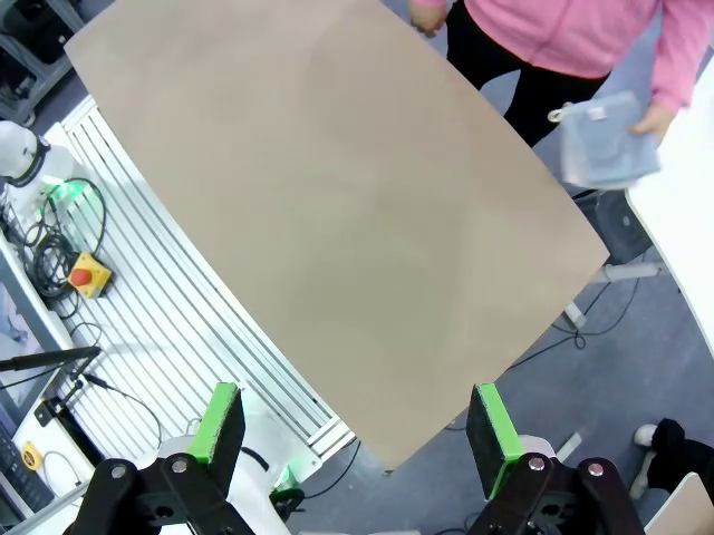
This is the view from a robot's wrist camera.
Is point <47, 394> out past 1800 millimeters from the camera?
no
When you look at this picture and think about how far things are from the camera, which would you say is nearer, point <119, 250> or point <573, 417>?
Looks like point <119, 250>.
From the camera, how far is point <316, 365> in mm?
665 millimeters.
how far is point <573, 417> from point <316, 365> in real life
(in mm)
Best guess: 1467 millimeters.
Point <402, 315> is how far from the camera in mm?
I'd estimate 678 millimeters.
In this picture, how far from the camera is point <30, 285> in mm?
I'd say 715 millimeters.
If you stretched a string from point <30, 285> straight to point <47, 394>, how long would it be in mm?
I'd say 261 millimeters.
